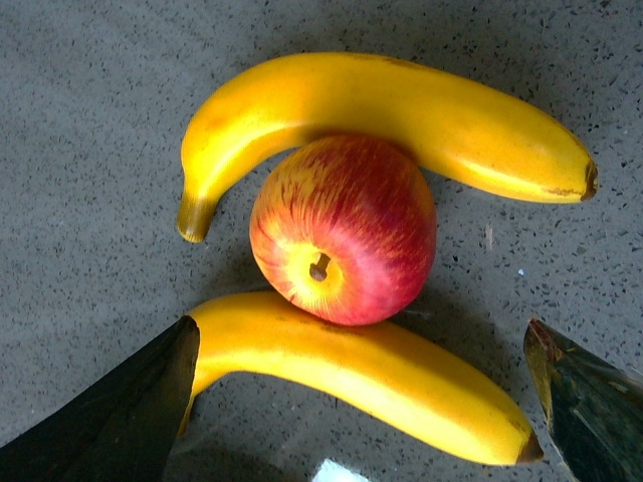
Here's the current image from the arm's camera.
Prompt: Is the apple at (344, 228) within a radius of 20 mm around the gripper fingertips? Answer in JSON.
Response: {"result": false}

